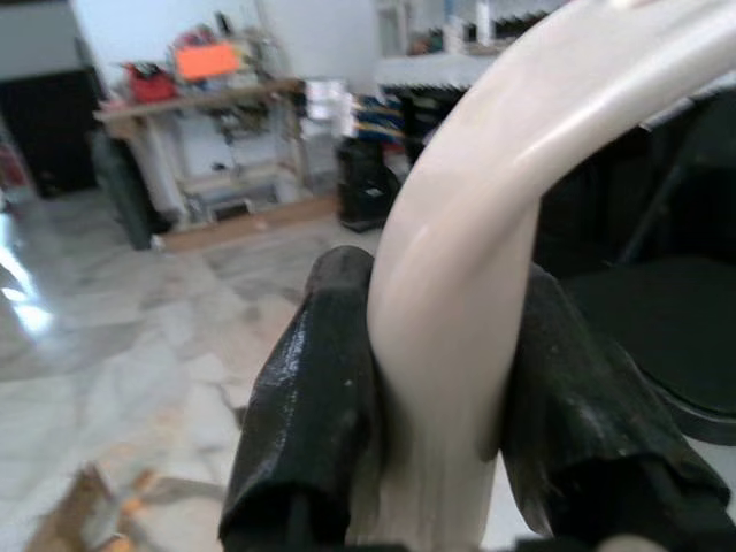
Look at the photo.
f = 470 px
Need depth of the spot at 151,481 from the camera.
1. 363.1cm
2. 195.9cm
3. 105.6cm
3. 105.6cm
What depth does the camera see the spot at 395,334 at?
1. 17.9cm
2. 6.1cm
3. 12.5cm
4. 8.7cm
2. 6.1cm
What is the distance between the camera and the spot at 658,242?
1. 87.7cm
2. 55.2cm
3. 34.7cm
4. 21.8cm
1. 87.7cm
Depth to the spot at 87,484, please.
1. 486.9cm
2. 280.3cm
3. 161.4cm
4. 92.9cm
4. 92.9cm
